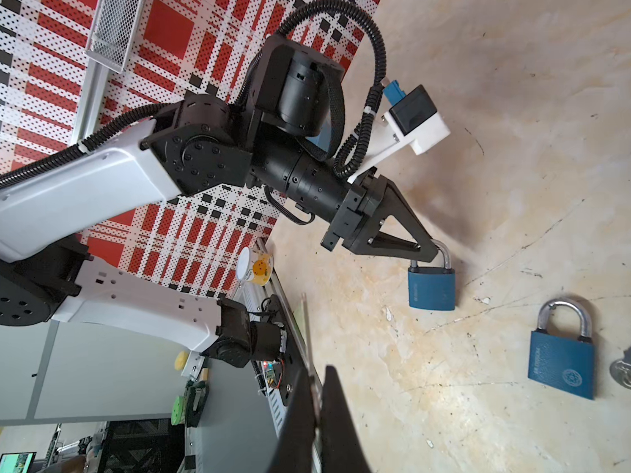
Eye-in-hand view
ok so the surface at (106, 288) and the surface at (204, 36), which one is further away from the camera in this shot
surface at (204, 36)
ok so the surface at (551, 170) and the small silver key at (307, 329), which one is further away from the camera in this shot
small silver key at (307, 329)
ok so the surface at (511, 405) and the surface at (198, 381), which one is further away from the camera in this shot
surface at (198, 381)
